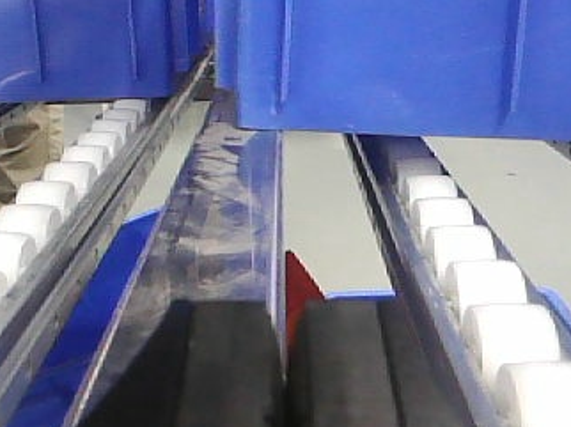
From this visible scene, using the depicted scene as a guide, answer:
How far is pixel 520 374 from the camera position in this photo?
9.59 inches

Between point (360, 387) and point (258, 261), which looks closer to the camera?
point (360, 387)

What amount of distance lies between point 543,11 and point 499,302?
157 millimetres

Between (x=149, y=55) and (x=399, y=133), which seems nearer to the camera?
(x=399, y=133)

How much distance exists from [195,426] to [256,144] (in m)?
0.32

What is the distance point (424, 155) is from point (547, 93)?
0.212 feet

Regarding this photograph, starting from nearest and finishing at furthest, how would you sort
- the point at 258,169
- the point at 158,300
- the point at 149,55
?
the point at 158,300
the point at 258,169
the point at 149,55

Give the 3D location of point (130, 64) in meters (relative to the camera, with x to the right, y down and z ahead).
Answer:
(-0.108, -0.103, 0.602)

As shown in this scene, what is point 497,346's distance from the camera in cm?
26.3

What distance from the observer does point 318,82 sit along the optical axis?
0.39m

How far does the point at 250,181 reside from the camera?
14.14 inches

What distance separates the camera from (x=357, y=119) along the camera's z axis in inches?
15.77

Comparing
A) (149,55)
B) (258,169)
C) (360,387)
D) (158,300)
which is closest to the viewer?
(360,387)

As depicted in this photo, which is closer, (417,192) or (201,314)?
(201,314)

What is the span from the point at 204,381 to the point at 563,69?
13.46 inches

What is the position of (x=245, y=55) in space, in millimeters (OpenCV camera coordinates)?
(-18, -70, 385)

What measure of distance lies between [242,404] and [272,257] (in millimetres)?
212

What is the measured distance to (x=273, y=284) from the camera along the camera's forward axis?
28.1 centimetres

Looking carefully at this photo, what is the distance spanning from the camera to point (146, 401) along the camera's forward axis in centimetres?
8.6

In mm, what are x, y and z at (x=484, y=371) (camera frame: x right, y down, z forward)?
(56, 44, 258)

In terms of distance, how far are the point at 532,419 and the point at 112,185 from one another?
286 mm

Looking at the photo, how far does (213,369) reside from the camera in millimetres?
91

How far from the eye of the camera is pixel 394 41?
1.267 feet
